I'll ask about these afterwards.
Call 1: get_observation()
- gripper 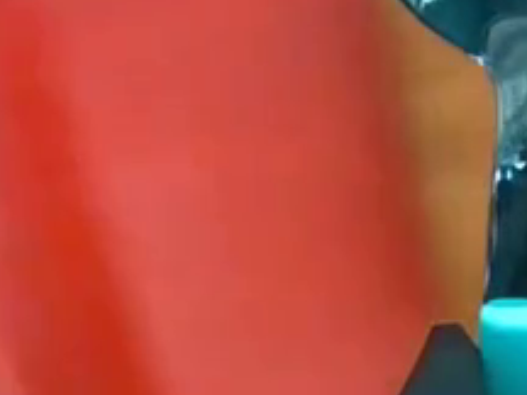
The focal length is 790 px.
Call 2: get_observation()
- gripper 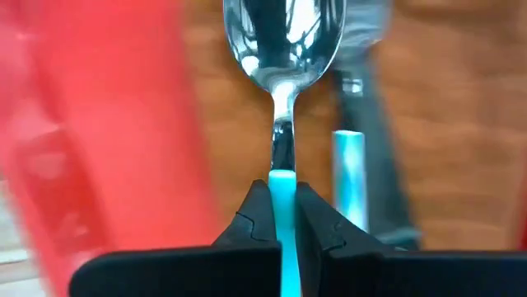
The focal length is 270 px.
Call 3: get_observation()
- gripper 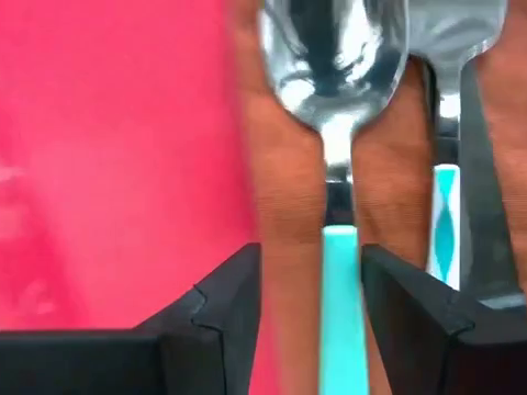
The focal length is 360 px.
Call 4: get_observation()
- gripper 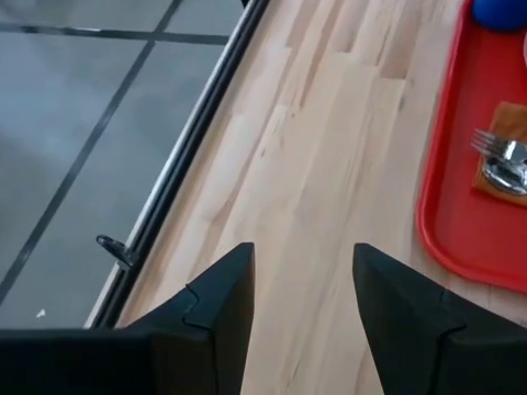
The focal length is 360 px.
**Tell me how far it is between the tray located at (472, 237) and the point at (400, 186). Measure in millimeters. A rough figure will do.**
99 millimetres

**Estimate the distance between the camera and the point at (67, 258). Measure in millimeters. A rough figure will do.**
1638 millimetres

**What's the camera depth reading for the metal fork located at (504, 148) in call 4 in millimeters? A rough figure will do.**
396 millimetres

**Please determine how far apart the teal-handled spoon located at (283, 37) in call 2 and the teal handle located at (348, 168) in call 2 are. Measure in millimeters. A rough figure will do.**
54 millimetres

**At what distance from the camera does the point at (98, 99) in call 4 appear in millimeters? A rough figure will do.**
2077 millimetres

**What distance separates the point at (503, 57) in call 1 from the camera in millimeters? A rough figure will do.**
91 millimetres

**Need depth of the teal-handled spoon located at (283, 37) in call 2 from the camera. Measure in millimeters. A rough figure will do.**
90 millimetres

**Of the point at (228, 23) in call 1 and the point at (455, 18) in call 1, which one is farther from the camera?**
the point at (228, 23) in call 1

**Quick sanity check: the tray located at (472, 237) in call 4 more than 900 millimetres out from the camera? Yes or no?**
no

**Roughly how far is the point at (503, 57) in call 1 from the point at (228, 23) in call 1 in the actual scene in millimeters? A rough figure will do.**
67 millimetres

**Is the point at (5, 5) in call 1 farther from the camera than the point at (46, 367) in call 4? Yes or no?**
yes

